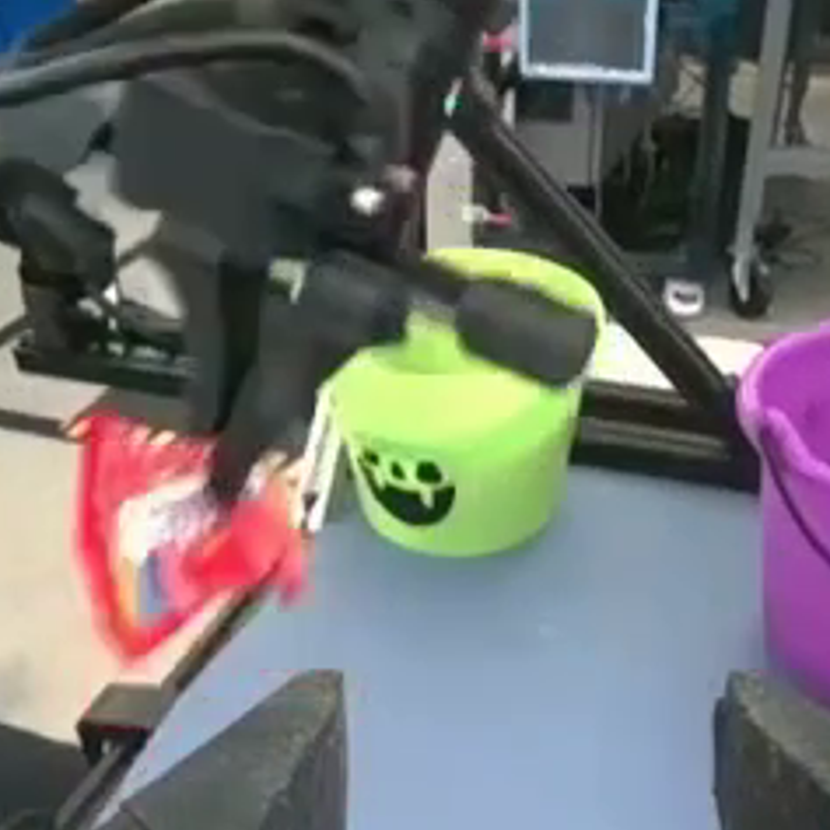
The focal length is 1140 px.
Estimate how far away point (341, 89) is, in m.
0.277
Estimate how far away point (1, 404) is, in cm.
250.0
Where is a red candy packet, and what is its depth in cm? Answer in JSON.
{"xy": [173, 551], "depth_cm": 33.5}
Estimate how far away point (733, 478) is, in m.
0.637
